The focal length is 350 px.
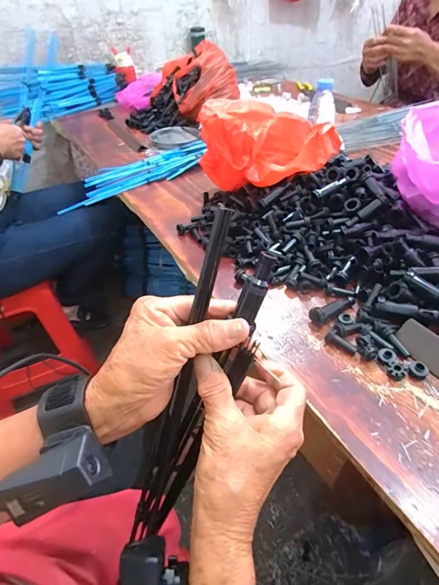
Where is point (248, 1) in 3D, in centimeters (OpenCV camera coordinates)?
(11.9, -120.1, 142.4)

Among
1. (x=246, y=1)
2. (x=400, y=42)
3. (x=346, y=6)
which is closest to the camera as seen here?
(x=400, y=42)

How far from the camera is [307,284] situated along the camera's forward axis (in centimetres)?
47.8

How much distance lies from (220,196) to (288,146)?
0.581ft

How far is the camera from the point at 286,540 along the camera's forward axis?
876 mm

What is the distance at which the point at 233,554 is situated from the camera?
218mm

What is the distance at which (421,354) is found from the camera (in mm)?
393

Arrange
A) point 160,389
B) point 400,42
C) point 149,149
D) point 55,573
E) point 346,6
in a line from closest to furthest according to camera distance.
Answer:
point 160,389 → point 55,573 → point 149,149 → point 400,42 → point 346,6

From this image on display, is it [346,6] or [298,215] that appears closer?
[298,215]

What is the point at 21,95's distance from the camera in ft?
4.018

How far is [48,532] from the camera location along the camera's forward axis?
16.09 inches

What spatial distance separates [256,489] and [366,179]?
0.484m

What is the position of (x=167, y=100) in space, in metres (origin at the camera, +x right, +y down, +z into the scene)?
(-0.149, -0.553, 0.997)

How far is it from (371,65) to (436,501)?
126.5 cm

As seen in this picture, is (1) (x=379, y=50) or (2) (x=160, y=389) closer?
(2) (x=160, y=389)

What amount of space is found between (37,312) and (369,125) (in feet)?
3.391

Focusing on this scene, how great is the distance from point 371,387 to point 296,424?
0.160 m

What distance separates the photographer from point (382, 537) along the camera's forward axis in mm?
801

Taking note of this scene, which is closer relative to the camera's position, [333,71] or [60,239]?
[60,239]

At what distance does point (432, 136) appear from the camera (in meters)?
0.511

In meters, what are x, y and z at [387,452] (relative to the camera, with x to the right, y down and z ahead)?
(0.157, 0.149, 0.323)

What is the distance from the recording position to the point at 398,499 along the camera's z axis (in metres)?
0.297

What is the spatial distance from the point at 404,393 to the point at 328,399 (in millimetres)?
80
